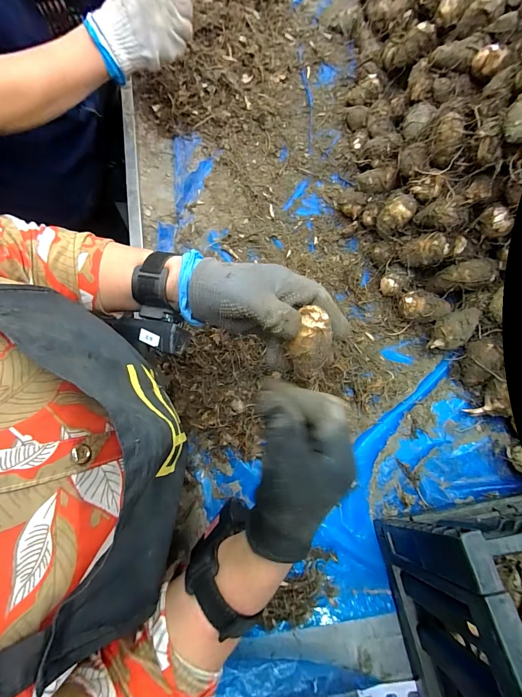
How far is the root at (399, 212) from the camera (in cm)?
44.9
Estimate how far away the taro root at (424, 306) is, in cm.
46.0
